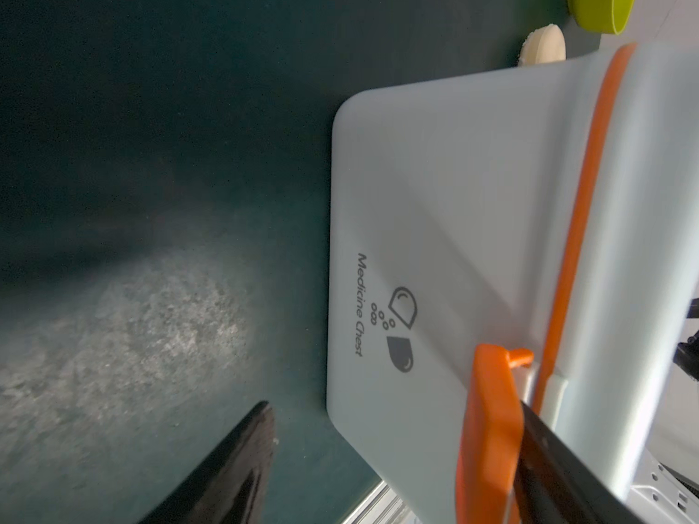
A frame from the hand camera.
The orange latch located at (487, 439) sideways from the fingers: how far? (in mm) Reply in plain English.
Answer:
I need to move sideways to line up with the orange latch located at (487, 439), and the move is 25 millimetres to the right.
Please tell me the depth of the orange latch located at (487, 439) as seen from the camera. (in mm) Reply in plain English.
Answer:
The range from the camera to the orange latch located at (487, 439) is 78 millimetres.
